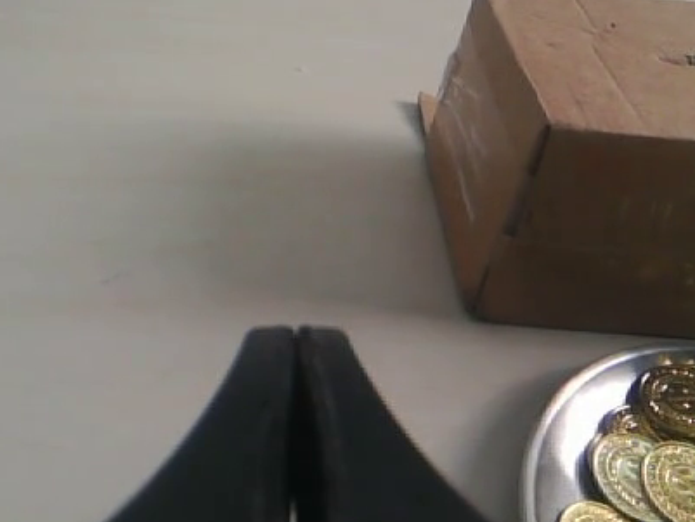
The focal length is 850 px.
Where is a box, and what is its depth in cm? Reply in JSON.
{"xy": [642, 156], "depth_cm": 32.5}
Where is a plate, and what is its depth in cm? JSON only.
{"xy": [553, 470], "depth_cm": 31.1}
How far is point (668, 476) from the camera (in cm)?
31.6
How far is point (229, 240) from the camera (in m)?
0.405
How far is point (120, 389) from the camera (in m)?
0.328
